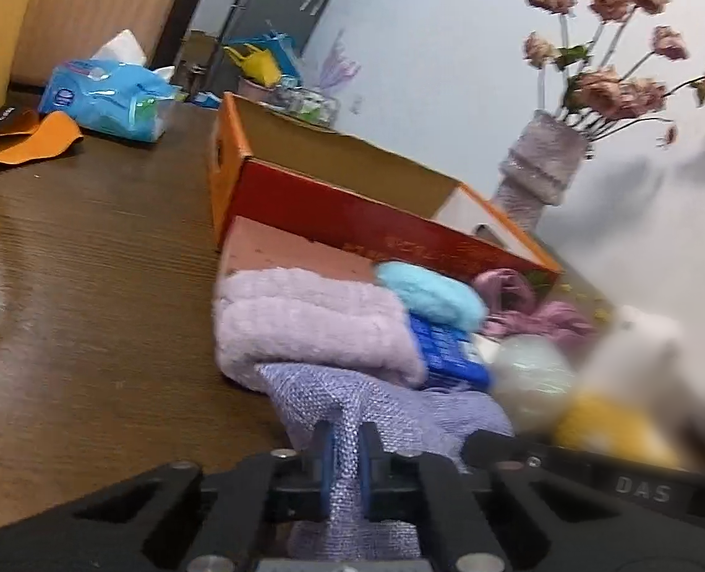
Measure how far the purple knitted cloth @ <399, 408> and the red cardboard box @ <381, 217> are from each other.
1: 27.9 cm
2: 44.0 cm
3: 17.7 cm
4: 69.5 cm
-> 3
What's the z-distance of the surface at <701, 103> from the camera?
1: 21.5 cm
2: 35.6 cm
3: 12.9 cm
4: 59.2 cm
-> 4
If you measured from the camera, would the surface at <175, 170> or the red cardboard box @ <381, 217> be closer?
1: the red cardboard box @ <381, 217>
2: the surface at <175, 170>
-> 1
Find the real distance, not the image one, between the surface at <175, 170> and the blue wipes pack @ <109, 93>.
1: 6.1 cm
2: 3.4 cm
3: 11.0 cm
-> 3
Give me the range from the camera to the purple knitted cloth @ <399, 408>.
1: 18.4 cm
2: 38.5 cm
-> 1
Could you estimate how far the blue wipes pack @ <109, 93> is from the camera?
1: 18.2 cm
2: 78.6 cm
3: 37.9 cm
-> 3
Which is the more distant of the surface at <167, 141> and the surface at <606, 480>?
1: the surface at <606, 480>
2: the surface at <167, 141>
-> 2
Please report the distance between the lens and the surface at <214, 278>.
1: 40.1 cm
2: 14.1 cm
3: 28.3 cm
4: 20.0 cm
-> 3
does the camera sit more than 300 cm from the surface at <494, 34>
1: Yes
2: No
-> 2
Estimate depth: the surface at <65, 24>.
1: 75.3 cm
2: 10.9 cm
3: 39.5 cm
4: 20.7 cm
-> 3
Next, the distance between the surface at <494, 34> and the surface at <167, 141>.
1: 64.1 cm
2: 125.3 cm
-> 2
